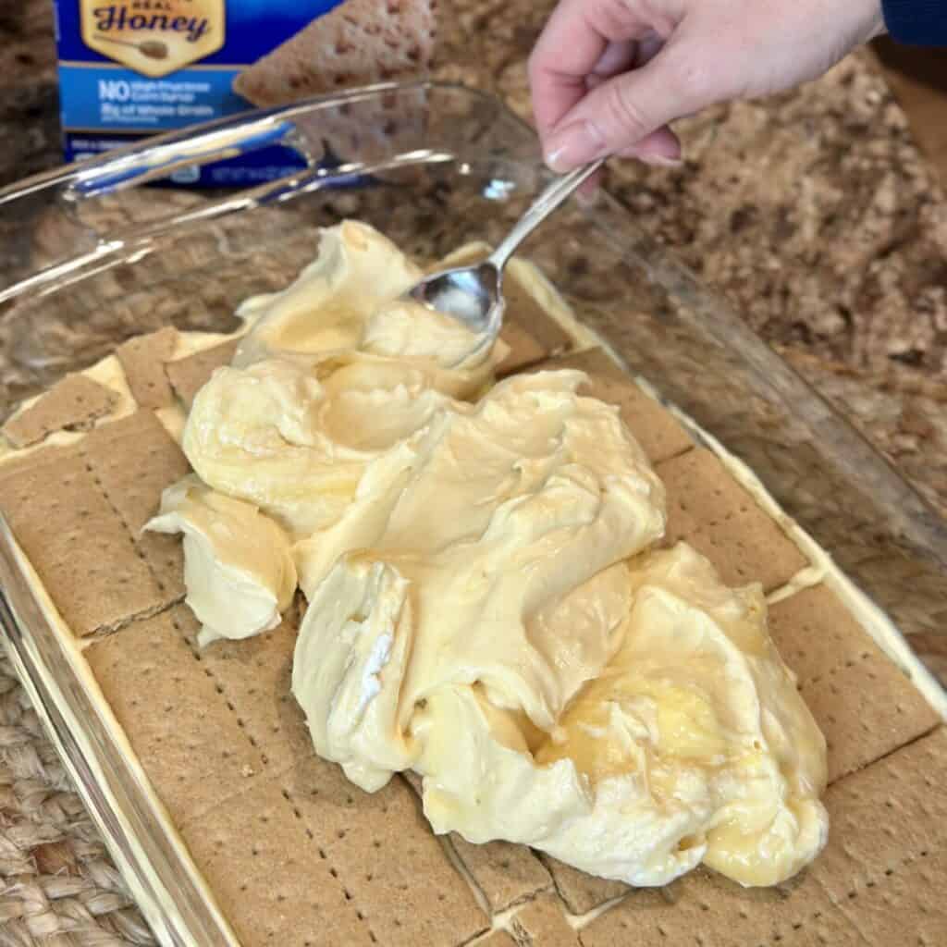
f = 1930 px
A straight line from the metal spoon located at column 487, row 274 to the graham cracker located at column 173, row 715 would be 7 inches long.
Relative to the camera, the graham cracker located at column 173, row 715 sits at a depth of 21 inches.
The camera's distance to the metal spoon comes out to 24 inches.
